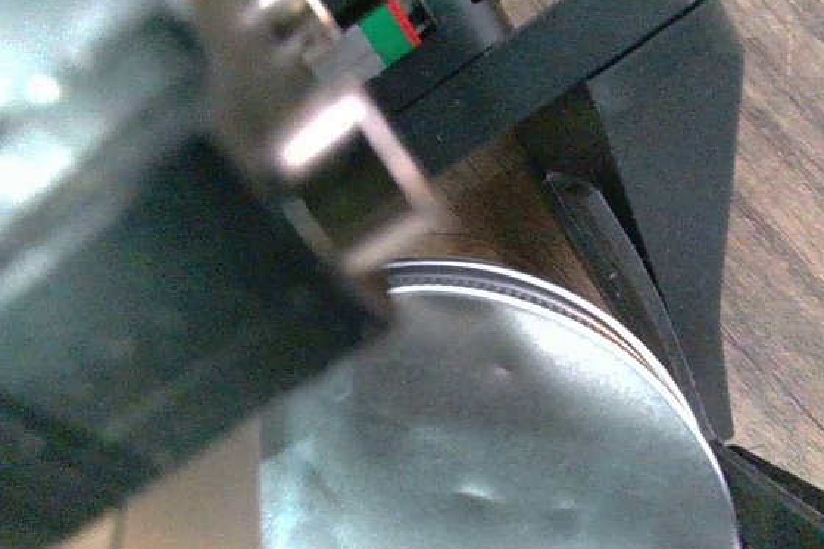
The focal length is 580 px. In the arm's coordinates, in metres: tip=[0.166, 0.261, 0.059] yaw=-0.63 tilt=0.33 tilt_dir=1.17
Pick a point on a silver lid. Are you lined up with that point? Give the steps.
Silver lid: pixel (503, 467)
Spot straight below the gripper: (430, 482)
Gap right in the image ~ 0.011 m
Gap up in the image ~ 0.010 m
Image right, in the arm's axes = (cos(yaw), sin(yaw)) = (cos(-0.63), sin(-0.63)) = (0.808, -0.589)
Image up, in the arm's axes = (-sin(yaw), cos(yaw)) = (0.589, 0.808)
Move = gap right * image right + gap up * image up = 0.011 * (0.808, -0.589) + 0.010 * (0.589, 0.808) = (0.015, 0.002) m
Goal = tip + move = (0.166, 0.261) + (0.015, 0.002) = (0.181, 0.263) m
Distance to move = sqrt(0.015**2 + 0.002**2) = 0.015 m
Lined up (within 0.02 m)? 0.015 < 0.02, so yes
